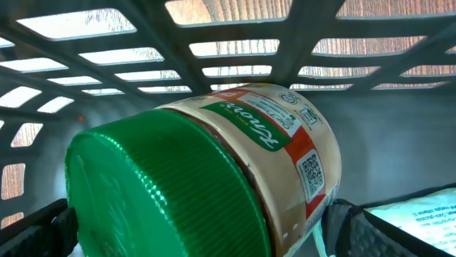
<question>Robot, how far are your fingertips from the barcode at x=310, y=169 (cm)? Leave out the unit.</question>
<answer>4.1</answer>
